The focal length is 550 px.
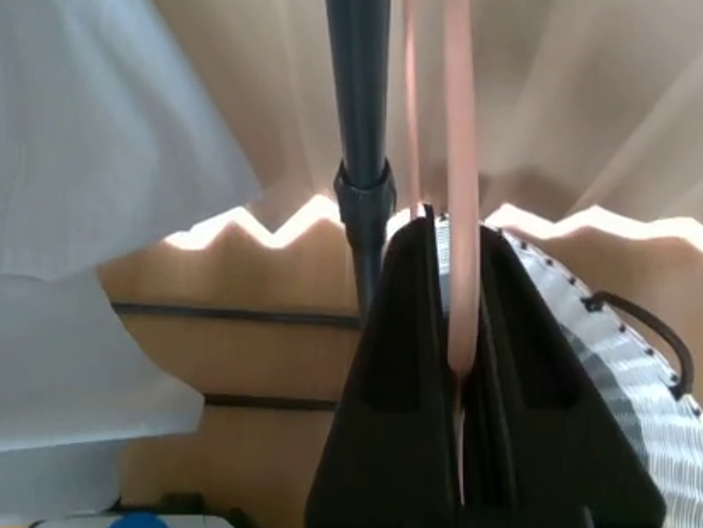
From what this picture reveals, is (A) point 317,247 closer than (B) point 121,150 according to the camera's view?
No

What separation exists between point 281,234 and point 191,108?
0.518 m

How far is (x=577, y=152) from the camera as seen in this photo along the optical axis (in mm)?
859

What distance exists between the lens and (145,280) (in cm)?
104.2

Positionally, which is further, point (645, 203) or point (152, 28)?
point (645, 203)

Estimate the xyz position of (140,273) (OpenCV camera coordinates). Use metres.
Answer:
(-0.375, 0.018, 1.044)

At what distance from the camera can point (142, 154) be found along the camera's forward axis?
0.515 meters

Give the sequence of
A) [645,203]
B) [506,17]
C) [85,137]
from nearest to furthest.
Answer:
[85,137], [506,17], [645,203]

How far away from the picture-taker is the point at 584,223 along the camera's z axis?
3.426 feet

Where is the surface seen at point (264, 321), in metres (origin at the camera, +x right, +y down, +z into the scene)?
(-0.152, 0.104, 1.024)

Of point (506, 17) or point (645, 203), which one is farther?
point (645, 203)

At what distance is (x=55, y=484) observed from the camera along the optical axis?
2.101 ft

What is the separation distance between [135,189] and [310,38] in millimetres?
272

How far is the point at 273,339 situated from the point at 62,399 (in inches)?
19.89

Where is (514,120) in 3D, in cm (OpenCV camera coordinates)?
(24.2, -21.1, 80.3)

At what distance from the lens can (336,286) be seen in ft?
3.415

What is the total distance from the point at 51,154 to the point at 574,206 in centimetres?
88.1

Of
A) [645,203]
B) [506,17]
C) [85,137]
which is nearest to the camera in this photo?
[85,137]

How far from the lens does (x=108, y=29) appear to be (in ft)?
1.389

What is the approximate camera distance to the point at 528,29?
634mm

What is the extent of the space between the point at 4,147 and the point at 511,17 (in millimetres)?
515

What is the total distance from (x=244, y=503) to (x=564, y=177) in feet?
2.559

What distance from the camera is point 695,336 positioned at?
0.996m
